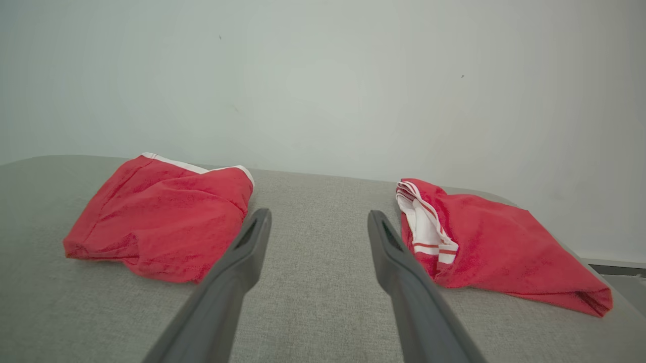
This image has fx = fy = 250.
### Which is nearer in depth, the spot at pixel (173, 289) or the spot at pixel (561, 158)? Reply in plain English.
Comparing the spot at pixel (173, 289) with the spot at pixel (561, 158), the nearer to the camera is the spot at pixel (173, 289).

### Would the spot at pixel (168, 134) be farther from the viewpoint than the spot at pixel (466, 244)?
yes

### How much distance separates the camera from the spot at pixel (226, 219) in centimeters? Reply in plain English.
The camera is separated from the spot at pixel (226, 219) by 25.9 cm.

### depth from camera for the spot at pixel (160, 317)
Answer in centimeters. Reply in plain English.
By my estimate, the spot at pixel (160, 317) is 20.6 cm from the camera.

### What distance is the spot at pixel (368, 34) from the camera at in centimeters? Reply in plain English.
The spot at pixel (368, 34) sits 53.8 cm from the camera.

